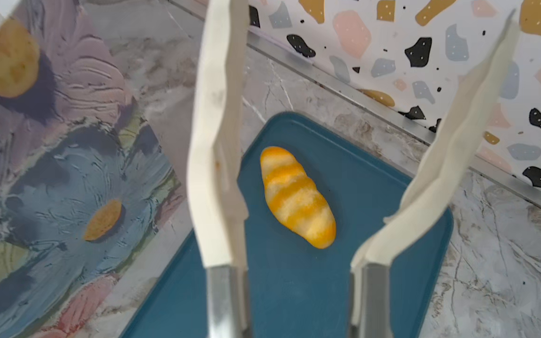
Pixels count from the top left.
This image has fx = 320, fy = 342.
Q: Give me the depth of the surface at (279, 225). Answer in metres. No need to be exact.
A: about 0.37 m
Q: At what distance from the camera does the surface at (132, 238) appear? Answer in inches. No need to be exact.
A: about 13 in
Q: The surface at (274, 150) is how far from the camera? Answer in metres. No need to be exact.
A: about 0.39 m
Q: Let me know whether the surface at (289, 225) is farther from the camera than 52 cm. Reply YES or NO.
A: NO
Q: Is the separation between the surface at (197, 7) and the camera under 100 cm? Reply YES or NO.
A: YES
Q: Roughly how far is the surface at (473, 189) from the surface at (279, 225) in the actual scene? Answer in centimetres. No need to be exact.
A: about 27 cm
